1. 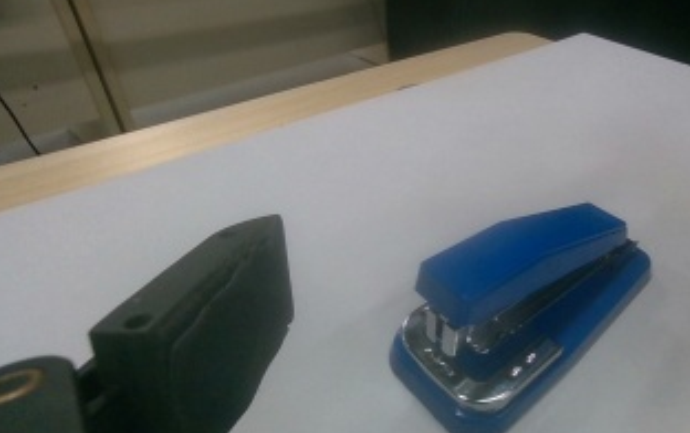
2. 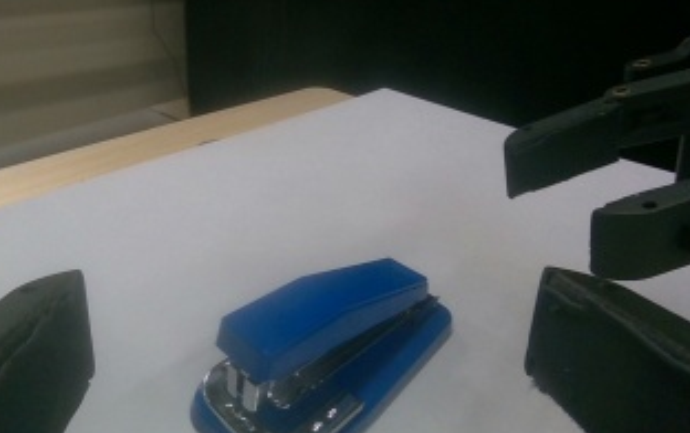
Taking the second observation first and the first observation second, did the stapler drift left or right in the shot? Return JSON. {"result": "right"}
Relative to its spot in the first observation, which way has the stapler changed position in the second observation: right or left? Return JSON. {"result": "left"}
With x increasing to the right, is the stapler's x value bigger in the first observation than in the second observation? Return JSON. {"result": "yes"}
